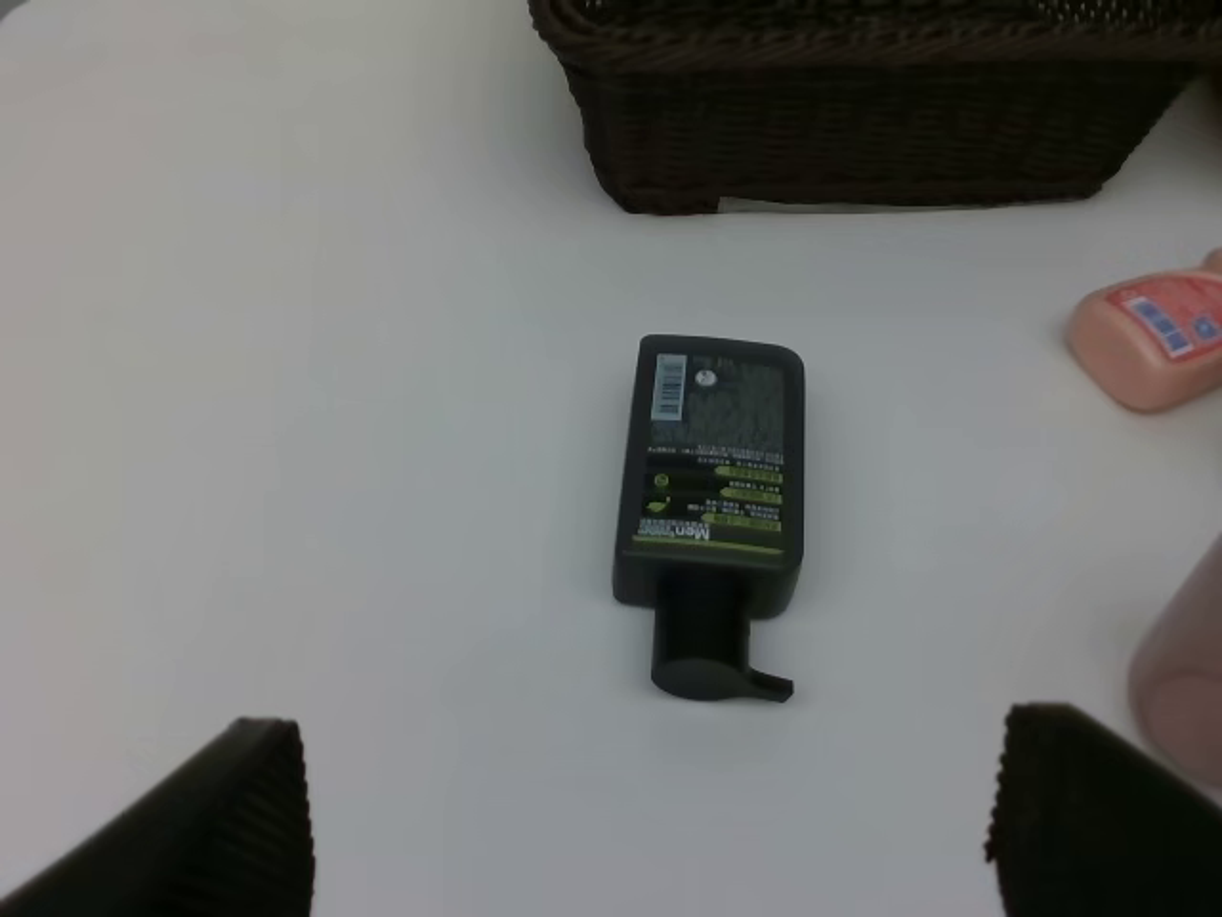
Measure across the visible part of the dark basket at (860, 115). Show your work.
Physical size ≈ 24.4 cm
Edge pixels: (579, 107), (1167, 107)
Apparent size = 1167 - 579 = 588 px
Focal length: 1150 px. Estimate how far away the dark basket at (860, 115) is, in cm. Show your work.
Distance = focal length · physical size / apparent size = 1150 · 24.4 / 588 = 47.7 cm
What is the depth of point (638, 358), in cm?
43.8
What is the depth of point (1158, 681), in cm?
37.8
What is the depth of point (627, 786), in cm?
37.4
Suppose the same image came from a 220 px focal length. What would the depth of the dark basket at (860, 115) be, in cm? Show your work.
Distance = focal length · physical size / apparent size = 220 · 24.4 / 588 = 9.1 cm
